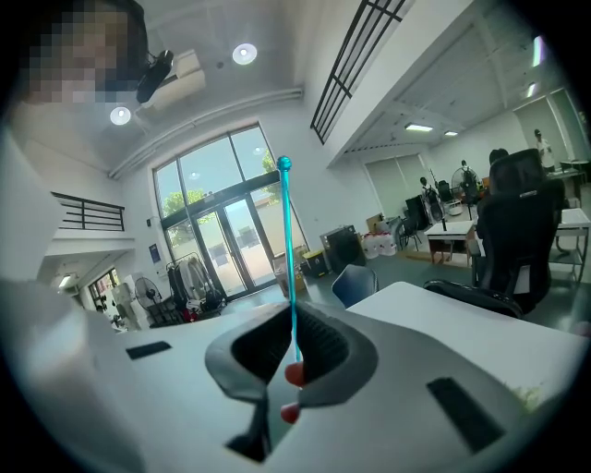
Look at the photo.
1. Which object has the greater depth, the spot at pixel x=318, y=286 or the spot at pixel x=280, y=144?
A. the spot at pixel x=280, y=144
B. the spot at pixel x=318, y=286
A.
2. Which object has the greater depth, the spot at pixel x=351, y=248 or the spot at pixel x=259, y=247?
A. the spot at pixel x=351, y=248
B. the spot at pixel x=259, y=247
B.
3. depth of the spot at pixel x=299, y=248
A. 12.3 m
B. 3.4 m
C. 23.4 m
D. 6.5 m
B.
4. what is distance of the spot at pixel x=280, y=151 to the camera
A. 1.9 m
B. 3.1 m
B.
5. What depth does the camera see the spot at pixel x=203, y=128 at?
A. 2.7 m
B. 4.3 m
A.
6. Using depth, how far is the spot at pixel x=259, y=247 from the spot at pixel x=280, y=144?
A. 2.6 m
B. 1.7 m
A.
7. I'm wondering how far the spot at pixel x=318, y=286 is from the spot at pixel x=351, y=248.
A. 2.8 m
B. 0.6 m
C. 1.6 m
D. 0.9 m
D.
